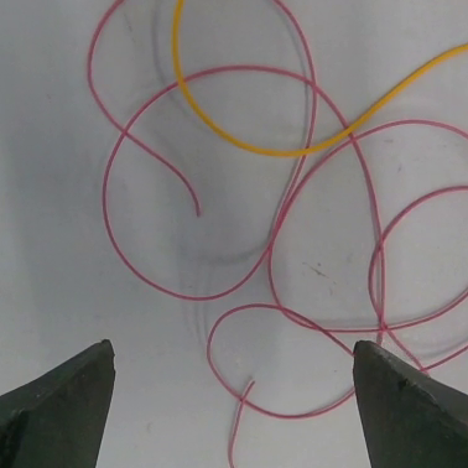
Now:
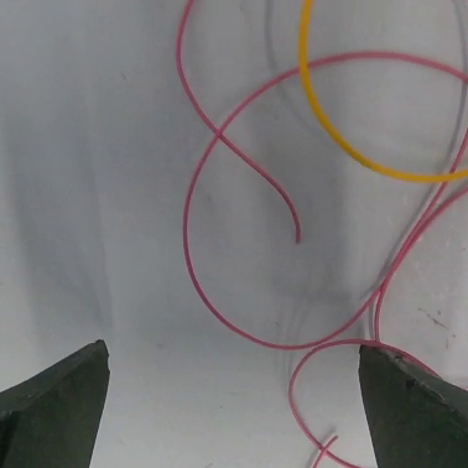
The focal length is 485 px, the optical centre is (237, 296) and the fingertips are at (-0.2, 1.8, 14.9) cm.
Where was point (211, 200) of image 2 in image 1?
[125, 186]
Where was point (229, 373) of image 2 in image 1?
[156, 335]
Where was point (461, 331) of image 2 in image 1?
[339, 278]
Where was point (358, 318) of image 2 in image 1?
[253, 274]
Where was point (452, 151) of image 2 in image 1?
[306, 133]
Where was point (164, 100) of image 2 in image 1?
[81, 113]
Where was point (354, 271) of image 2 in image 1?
[246, 236]
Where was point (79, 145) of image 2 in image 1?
[15, 151]
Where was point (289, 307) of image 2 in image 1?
[198, 270]
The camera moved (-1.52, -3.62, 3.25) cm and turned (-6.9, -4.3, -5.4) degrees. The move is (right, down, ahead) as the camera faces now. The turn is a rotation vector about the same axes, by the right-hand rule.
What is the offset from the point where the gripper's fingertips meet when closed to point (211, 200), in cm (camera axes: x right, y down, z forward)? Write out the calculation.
In image 1: (125, 186)
Lens distortion: small
Corrected for the turn = (125, 186) rotated by (6.9, 4.3, 5.4) degrees = (173, 116)
Disparity in y = 116 − 200 = -84 px
Pixels from centre = 116 − 296 = -180 px
Depth = (focal length × move down − pixels from centre × move ahead) ÷ disparity = (485 × (-3.62) − (-180) × 3.25) ÷ (-84) = (-1755.7 − (-585)) ÷ (-84) = -1170.7 ÷ (-84) = 13.9 cm
Right of the camera = (x − centre x) × depth ÷ focal length = (211 − 237) × 13.9 ÷ 485 = -0.7 cm
Down from the camera = (y − centre y) × depth ÷ focal length = (200 − 296) × 13.9 ÷ 485 = -2.8 cm
From the fingertips = (right, down, depth) − fingertips = (-0.7, -2.8, 13.9) − (-0.2, 1.8, 14.9) = (-0.5, -4.6, -1.0) cm
Would closing now pinch that exact spot? no
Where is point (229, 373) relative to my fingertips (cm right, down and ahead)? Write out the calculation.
In image 1: (156, 335)
Lens distortion: small
Corrected for the turn = (156, 335) rotated by (6.9, 4.3, 5.4) degrees = (193, 270)
Disparity in y = 270 − 373 = -103 px
Pixels from centre = 270 − 296 = -26 px
Depth = (focal length × move down − pixels from centre × move ahead) ÷ disparity = (485 × (-3.62) − (-26) × 3.25) ÷ (-103) = (-1755.7 − (-84.5)) ÷ (-103) = -1671.2 ÷ (-103) = 16.2 cm
Right of the camera = (x − centre x) × depth ÷ focal length = (229 − 237) × 16.2 ÷ 485 = -0.3 cm
Down from the camera = (y − centre y) × depth ÷ focal length = (373 − 296) × 16.2 ÷ 485 = 2.6 cm
From the fingertips = (right, down, depth) − fingertips = (-0.3, 2.6, 16.2) − (-0.2, 1.8, 14.9) = (-0.1, 0.8, 1.3) cm
Would closing now pinch that exact spot? maybe
